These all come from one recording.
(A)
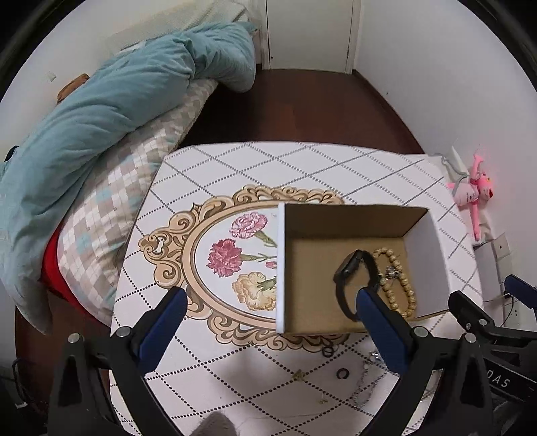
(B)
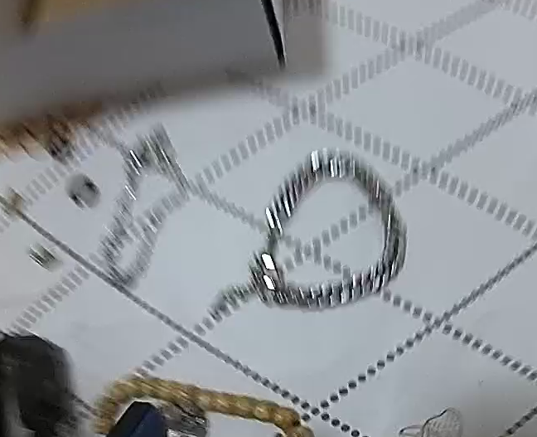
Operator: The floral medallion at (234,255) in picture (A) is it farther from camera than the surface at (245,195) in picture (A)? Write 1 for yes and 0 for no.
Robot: 0
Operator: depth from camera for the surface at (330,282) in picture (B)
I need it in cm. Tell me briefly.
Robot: Depth: 20.4 cm.
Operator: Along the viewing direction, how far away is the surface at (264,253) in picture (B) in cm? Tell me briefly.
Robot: About 21.3 cm.
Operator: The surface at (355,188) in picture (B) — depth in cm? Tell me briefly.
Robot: Around 21.4 cm.
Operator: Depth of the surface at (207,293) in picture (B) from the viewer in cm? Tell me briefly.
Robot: Looks like 21.3 cm.
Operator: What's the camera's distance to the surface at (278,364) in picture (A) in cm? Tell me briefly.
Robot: The depth is 18.3 cm.
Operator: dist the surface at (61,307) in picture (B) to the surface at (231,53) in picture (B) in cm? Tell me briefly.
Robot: About 14.4 cm, straight-line.
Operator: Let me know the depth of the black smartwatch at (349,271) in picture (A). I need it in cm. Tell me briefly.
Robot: Around 19.7 cm.
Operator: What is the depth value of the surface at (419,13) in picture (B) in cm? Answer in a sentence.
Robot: The camera is 23.3 cm from the surface at (419,13) in picture (B).
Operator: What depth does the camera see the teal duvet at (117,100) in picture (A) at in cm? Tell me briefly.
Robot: Roughly 24.8 cm from the viewpoint.
